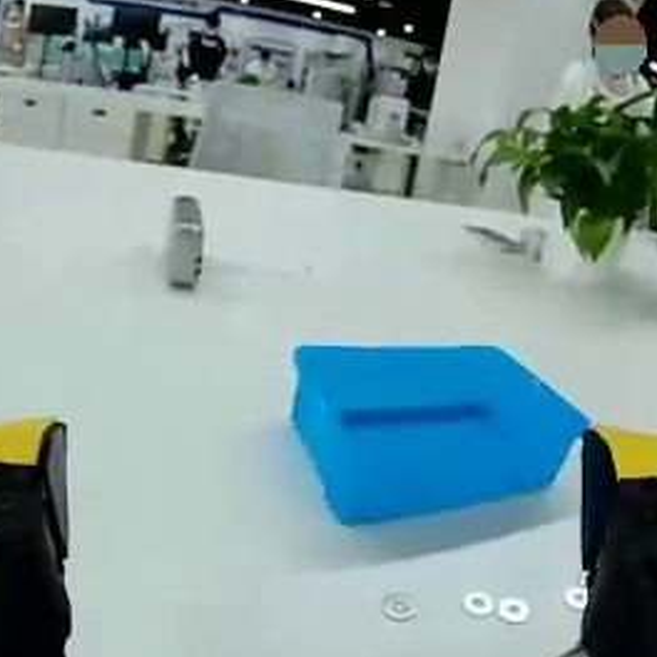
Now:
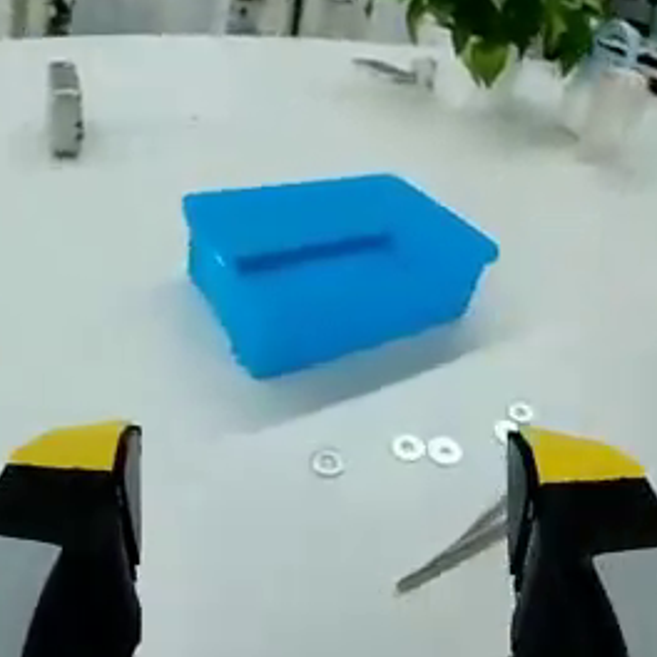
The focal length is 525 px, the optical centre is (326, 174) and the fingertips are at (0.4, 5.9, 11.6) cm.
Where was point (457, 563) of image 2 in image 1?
out of view
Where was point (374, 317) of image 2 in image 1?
[465, 480]
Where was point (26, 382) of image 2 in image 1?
[117, 489]
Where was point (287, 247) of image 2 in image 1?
[390, 407]
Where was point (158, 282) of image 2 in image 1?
[259, 424]
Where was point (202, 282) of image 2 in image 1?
[303, 429]
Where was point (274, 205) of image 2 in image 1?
[381, 365]
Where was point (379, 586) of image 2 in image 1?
out of view
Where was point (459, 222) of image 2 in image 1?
[557, 399]
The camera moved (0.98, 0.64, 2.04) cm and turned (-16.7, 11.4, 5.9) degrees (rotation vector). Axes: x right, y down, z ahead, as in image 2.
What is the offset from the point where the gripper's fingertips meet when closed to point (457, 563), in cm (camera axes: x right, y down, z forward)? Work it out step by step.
Match in image 1: out of view, so can't triangulate
Depth ≈ 16.7 cm
Right of the camera ≈ 5.4 cm
Down from the camera ≈ 16.0 cm
Offset = (right, down, depth) - fingertips = (5.4, 16.0, 16.7) - (0.4, 5.9, 11.6) = (5.0, 10.1, 5.1) cm
Between the fingers? no
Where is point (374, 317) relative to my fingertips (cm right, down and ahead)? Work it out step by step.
Match in image 1: (465, 480)
Lens distortion: too large to triangulate
Depth ≈ 27.6 cm
Right of the camera ≈ 2.6 cm
Down from the camera ≈ 7.7 cm
Offset = (right, down, depth) - fingertips = (2.6, 7.7, 27.6) - (0.4, 5.9, 11.6) = (2.2, 1.8, 16.0) cm
Between the fingers? no
